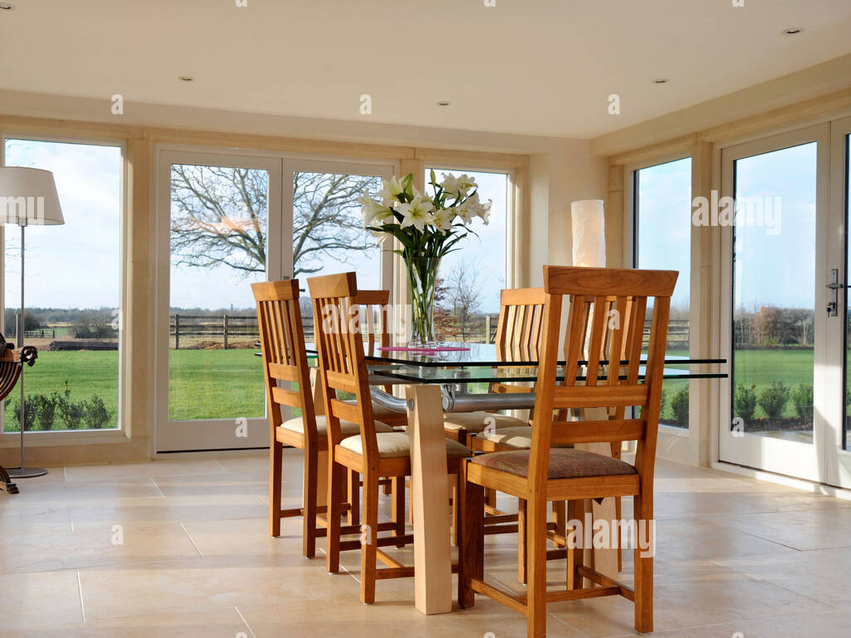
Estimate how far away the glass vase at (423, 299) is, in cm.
356.4
